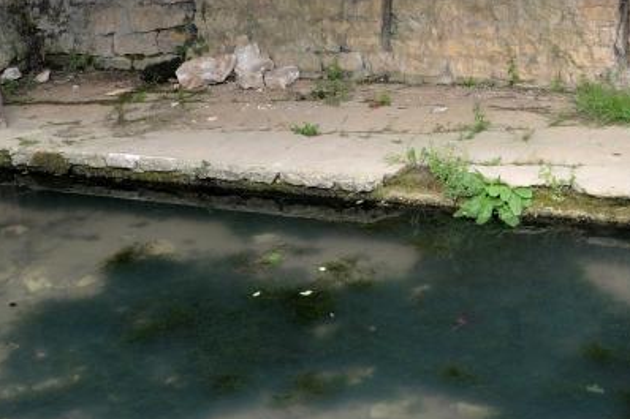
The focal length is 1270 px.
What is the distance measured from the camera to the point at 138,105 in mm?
10282

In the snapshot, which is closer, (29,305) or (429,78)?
(29,305)

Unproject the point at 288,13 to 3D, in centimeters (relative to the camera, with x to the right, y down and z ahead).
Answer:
(-22, -163, 1052)

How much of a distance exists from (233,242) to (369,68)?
9.22 ft

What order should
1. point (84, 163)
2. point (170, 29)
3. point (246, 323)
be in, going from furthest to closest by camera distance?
point (170, 29) > point (84, 163) > point (246, 323)

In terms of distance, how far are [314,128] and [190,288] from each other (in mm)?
2128

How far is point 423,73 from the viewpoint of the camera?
10192mm

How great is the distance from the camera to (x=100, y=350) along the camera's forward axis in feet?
22.9

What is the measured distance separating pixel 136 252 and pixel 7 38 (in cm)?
376

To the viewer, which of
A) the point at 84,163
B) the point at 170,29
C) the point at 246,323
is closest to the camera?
the point at 246,323

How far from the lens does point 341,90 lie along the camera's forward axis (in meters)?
10.2

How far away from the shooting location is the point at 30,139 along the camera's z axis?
31.4ft

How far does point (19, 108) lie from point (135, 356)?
4.11 metres

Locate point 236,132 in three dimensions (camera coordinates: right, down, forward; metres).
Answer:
(-0.58, -0.58, 9.45)

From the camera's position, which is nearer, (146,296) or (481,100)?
(146,296)

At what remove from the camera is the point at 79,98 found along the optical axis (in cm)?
1058

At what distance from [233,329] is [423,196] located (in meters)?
1.84

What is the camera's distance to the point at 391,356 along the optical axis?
22.1ft

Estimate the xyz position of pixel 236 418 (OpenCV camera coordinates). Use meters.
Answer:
(-0.38, 1.02, 6.28)

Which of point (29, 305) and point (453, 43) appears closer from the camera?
point (29, 305)

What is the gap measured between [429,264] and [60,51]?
5088 millimetres

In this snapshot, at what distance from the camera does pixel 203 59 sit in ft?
35.4

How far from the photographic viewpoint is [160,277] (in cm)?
776
